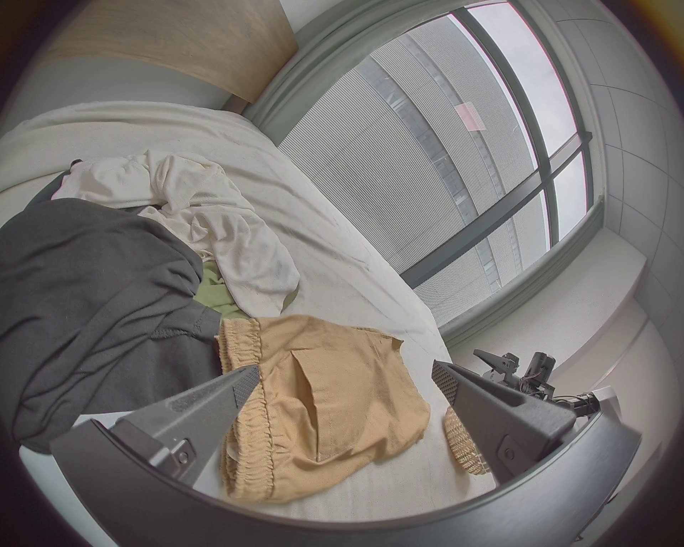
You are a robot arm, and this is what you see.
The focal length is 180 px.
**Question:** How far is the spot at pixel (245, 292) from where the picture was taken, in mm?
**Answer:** Close to 216 millimetres.

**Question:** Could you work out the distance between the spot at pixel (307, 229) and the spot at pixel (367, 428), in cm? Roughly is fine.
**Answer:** It's about 46 centimetres.

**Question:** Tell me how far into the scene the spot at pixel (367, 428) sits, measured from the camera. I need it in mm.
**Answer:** The spot at pixel (367, 428) sits about 209 millimetres away.

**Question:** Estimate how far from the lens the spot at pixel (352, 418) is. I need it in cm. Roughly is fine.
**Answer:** Roughly 18 centimetres.

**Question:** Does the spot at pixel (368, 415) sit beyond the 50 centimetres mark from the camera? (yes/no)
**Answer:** no

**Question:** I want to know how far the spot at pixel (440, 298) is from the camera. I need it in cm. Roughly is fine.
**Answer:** Maybe 164 centimetres.

